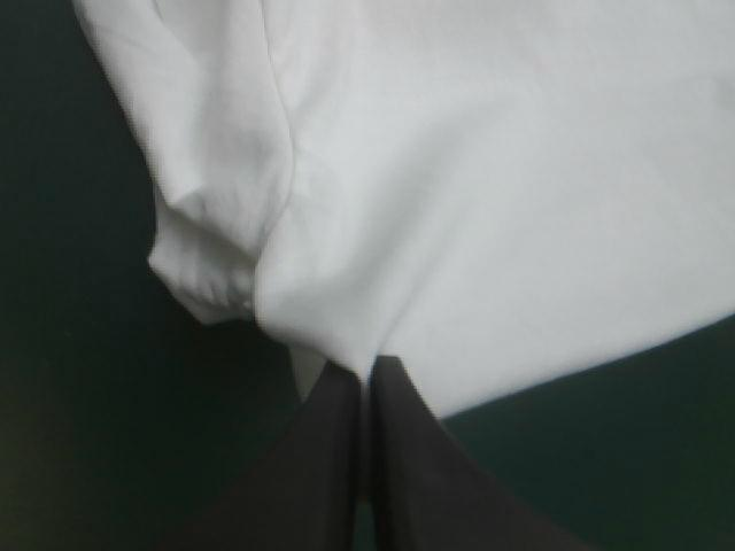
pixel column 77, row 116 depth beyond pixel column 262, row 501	6.5 inches
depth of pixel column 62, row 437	8.6 inches
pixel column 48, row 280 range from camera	8.8 inches
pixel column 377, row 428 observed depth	3.7 inches
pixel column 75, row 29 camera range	9.3 inches
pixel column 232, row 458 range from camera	9.1 inches
